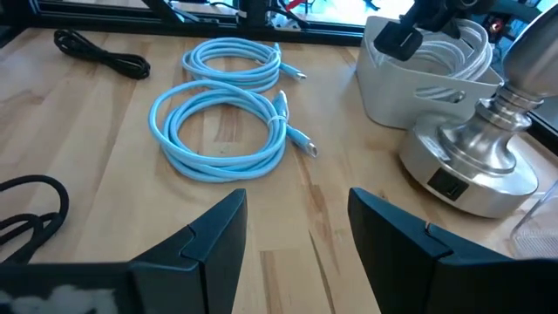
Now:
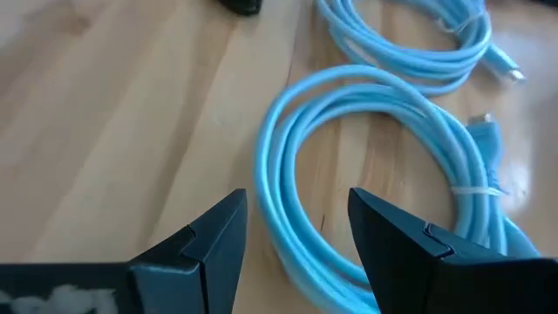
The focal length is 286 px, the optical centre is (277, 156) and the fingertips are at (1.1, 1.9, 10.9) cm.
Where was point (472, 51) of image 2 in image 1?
[268, 66]
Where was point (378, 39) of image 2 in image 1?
[217, 71]
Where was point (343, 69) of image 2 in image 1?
[191, 83]
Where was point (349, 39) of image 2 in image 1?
[200, 75]
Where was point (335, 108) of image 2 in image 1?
[196, 105]
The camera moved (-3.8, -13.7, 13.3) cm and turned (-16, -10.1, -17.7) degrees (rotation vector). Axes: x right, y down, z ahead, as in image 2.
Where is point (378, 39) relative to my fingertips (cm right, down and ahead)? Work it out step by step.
Same point in image 1: (217, 71)
Lens distortion: small
Corrected for the turn = (217, 71) rotated by (16, 10.1, 17.7) degrees = (309, -32)
Shift in y = -32 - 39 = -71 px
Pixels from centre = -32 - 156 = -188 px
Depth = (focal length · move down - pixels from centre · move ahead) / shift = (286 · (-13.7) - (-188) · 13.3) / (-71) = (-3918.2 - (-2500.4)) / (-71) = -1417.8 / (-71) = 20.0 cm
Right of the camera = (x - centre x) · depth / focal length = (378 - 277) · 20.0 / 286 = 7.1 cm
Down from the camera = (y - centre y) · depth / focal length = (39 - 156) · 20.0 / 286 = -8.2 cm
Offset = (right, down, depth) - fingertips = (7.1, -8.2, 20.0) - (1.1, 1.9, 10.9) = (6.0, -10.1, 9.1) cm
Between the fingers? no
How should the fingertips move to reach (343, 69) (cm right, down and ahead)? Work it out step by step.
Same point in image 1: (191, 83)
Lens distortion: small
Corrected for the turn = (191, 83) rotated by (16, 10.1, 17.7) degrees = (277, -24)
Shift in y = -24 - 69 = -93 px
Pixels from centre = -24 - 156 = -180 px
Depth = (focal length · move down - pixels from centre · move ahead) / shift = (286 · (-13.7) - (-180) · 13.3) / (-93) = (-3918.2 - (-2394)) / (-93) = -1524.2 / (-93) = 16.4 cm
Right of the camera = (x - centre x) · depth / focal length = (343 - 277) · 16.4 / 286 = 3.8 cm
Down from the camera = (y - centre y) · depth / focal length = (69 - 156) · 16.4 / 286 = -5.0 cm
Offset = (right, down, depth) - fingertips = (3.8, -5.0, 16.4) - (1.1, 1.9, 10.9) = (2.7, -6.9, 5.5) cm
Between the fingers? no
